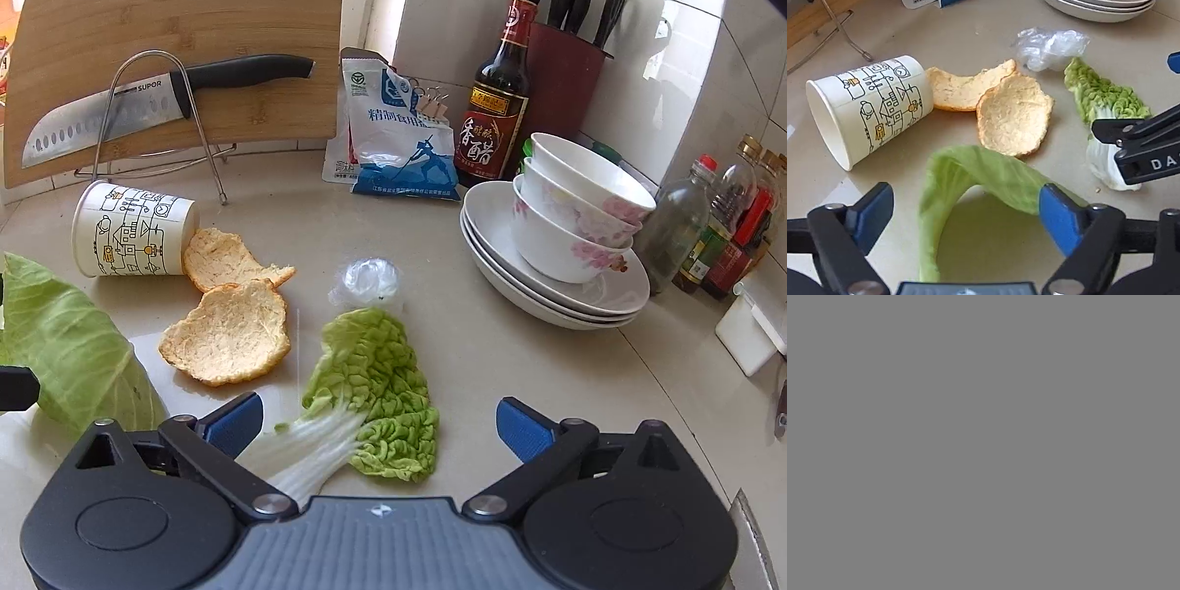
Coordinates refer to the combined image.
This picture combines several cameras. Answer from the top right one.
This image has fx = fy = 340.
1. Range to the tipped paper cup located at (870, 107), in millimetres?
236 mm
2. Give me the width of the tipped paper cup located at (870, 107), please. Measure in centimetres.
5.9 cm
